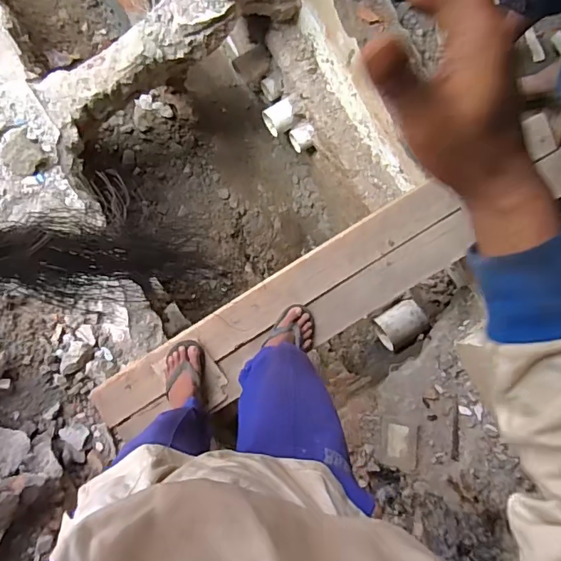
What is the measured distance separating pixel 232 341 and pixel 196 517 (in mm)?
950

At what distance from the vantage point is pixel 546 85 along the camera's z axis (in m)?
1.405

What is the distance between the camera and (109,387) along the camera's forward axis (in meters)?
1.331

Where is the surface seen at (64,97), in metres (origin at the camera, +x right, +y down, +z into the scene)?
(-0.679, -0.576, 1.439)

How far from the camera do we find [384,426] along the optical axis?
1642mm

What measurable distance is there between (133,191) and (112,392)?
2.900ft

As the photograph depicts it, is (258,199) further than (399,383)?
Yes

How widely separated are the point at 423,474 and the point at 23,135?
5.271 feet

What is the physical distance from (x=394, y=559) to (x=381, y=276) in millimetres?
1061

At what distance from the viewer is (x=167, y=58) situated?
5.031 feet

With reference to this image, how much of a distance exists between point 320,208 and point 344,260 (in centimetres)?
81.0

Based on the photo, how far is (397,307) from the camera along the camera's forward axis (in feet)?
6.174

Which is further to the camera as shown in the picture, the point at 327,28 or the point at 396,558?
the point at 327,28

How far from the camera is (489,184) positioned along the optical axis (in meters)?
0.275

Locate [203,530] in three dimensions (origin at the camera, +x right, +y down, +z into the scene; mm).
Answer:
(-61, 192, 391)

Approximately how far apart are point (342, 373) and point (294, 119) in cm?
104.0

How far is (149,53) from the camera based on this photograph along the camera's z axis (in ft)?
4.910

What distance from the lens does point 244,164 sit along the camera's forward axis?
2.139 metres

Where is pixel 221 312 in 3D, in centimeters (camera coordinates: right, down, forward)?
(-16.8, 8.4, 135.0)

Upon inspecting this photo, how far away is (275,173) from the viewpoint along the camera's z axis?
211.9cm

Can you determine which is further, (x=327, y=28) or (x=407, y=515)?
(x=407, y=515)

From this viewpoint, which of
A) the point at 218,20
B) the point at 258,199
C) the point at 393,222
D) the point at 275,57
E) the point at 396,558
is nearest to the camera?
the point at 396,558

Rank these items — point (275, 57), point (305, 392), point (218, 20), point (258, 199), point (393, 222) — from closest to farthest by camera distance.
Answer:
point (305, 392), point (393, 222), point (218, 20), point (275, 57), point (258, 199)
